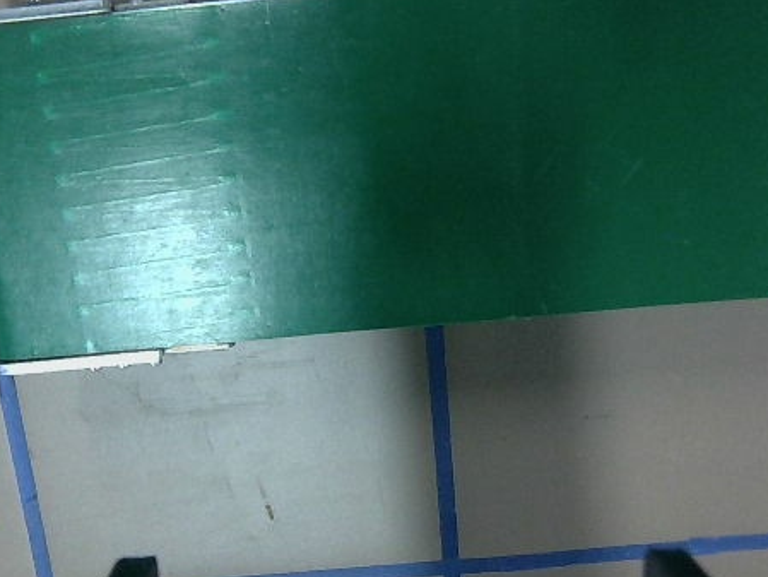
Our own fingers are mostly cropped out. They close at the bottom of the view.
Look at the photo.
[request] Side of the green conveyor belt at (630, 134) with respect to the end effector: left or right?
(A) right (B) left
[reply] (A) right
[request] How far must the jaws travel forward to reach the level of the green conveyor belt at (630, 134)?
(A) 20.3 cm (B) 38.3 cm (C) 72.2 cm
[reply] (A) 20.3 cm
